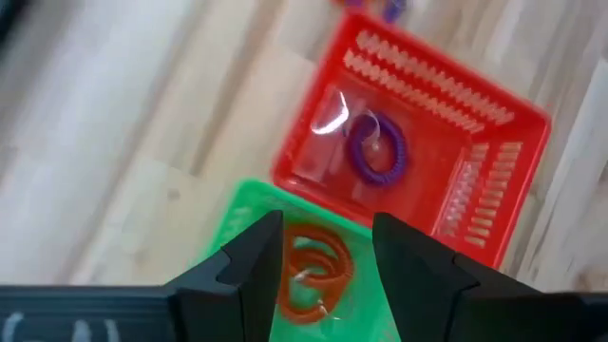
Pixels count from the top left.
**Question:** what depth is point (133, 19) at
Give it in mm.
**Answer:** 204 millimetres

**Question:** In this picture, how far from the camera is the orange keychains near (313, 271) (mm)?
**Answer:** 211 millimetres

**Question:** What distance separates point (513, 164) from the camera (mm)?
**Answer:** 204 millimetres

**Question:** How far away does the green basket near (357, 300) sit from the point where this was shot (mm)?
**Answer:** 227 millimetres

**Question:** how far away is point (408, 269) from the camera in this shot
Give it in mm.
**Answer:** 80 millimetres

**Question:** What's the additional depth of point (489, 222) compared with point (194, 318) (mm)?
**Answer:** 164 millimetres

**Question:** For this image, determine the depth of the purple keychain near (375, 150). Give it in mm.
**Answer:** 230 millimetres

